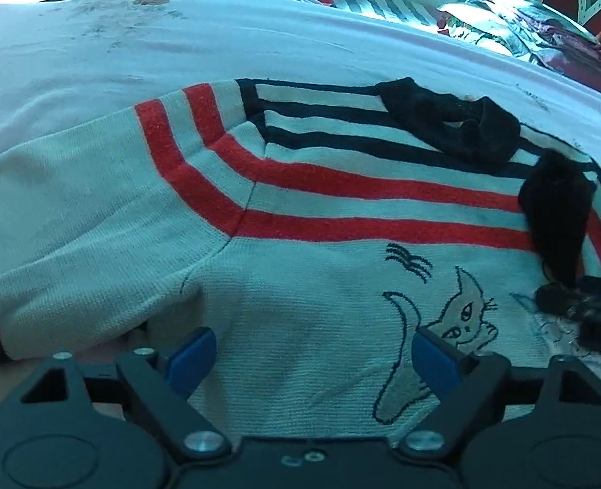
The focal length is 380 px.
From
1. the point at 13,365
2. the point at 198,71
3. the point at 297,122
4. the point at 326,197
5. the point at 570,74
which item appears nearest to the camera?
the point at 13,365

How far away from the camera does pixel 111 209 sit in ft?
0.670

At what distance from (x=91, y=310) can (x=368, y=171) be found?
0.195 m

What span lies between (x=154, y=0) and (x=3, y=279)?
42.8 cm

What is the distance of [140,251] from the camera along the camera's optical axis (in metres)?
0.180

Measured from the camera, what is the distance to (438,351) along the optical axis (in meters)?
0.114

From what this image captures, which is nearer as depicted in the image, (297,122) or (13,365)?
(13,365)

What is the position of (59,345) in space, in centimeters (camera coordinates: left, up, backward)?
(11.4, -4.7, -14.6)

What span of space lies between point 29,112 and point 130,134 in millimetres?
111

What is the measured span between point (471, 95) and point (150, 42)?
0.356m

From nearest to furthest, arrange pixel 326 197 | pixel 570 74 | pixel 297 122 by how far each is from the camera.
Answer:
1. pixel 326 197
2. pixel 297 122
3. pixel 570 74

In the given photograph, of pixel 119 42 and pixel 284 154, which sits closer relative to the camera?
pixel 284 154

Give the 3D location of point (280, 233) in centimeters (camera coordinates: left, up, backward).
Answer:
(1.1, 0.6, -21.1)

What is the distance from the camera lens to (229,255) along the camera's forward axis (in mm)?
187

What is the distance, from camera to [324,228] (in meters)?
0.220

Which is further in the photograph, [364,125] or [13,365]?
[364,125]

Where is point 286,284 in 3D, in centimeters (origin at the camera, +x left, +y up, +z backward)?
(0.7, -2.0, -18.6)

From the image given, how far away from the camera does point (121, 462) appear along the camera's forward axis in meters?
0.051

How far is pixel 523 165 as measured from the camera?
0.304 meters

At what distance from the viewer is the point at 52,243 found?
18.5 centimetres

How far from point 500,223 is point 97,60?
386 millimetres

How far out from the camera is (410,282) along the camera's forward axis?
207 millimetres

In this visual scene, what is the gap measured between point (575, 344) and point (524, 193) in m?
0.124
